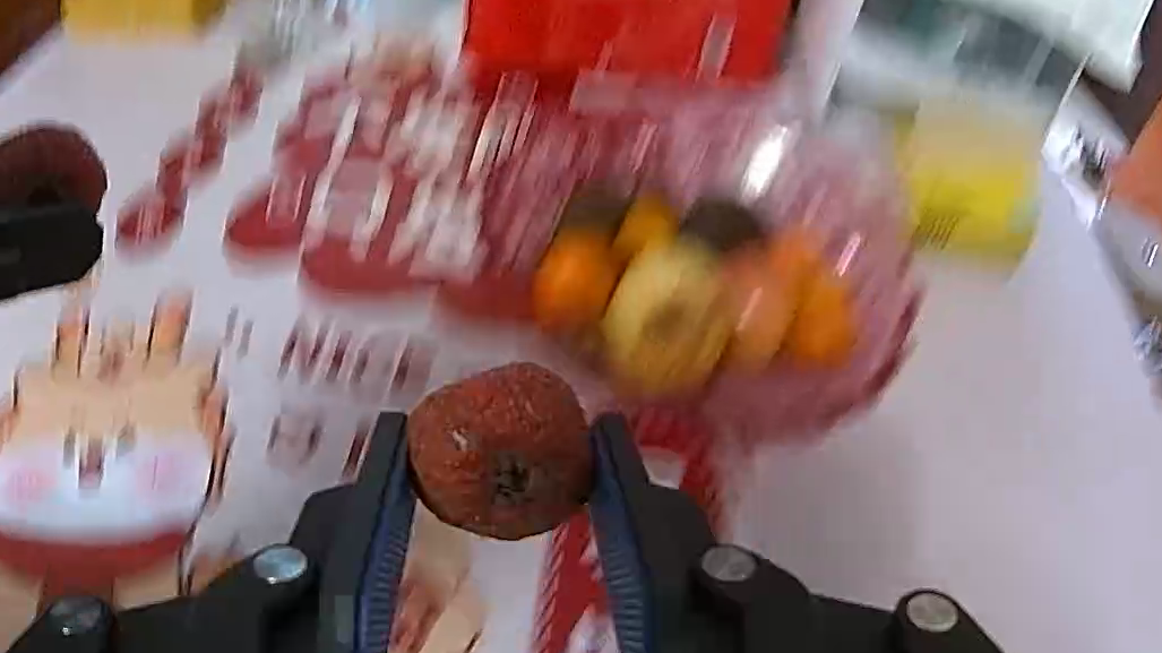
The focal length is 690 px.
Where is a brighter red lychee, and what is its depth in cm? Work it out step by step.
Location: (500, 464)
Opposite edges: (415, 480), (591, 430)
Apparent size = sqrt((591 - 415)^2 + (480 - 430)^2) = 183 px
True size ≈ 3.0 cm
Distance = focal length * true size / apparent size = 690 * 3.0 / 183 = 11.3 cm
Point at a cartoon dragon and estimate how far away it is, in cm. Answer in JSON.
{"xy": [102, 470], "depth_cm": 32.9}
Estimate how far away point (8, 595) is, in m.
0.271
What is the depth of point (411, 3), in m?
0.627
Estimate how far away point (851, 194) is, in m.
0.424
